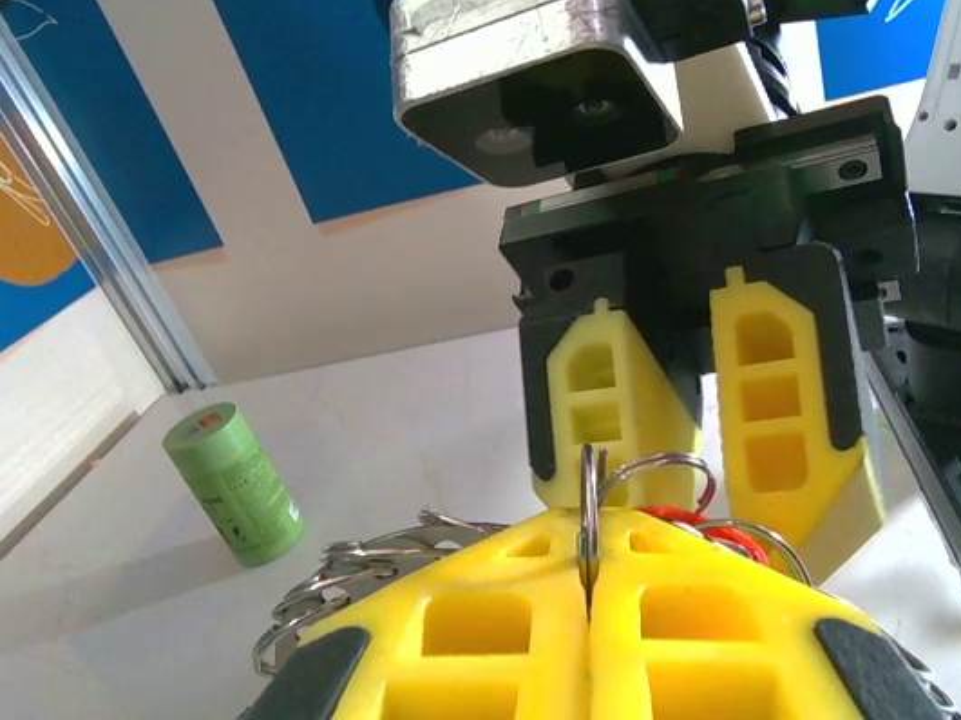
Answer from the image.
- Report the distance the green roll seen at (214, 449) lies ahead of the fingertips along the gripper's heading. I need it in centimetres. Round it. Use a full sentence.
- Projected onto the approach axis, the distance from the fingertips to the green roll seen at (214, 449) comes to 29cm.
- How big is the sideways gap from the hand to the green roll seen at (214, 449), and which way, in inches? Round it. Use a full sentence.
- Compared with the fingertips, the green roll seen at (214, 449) sits off to the side by 9in to the left.
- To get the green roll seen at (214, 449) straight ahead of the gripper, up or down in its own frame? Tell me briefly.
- The gripper should go down.
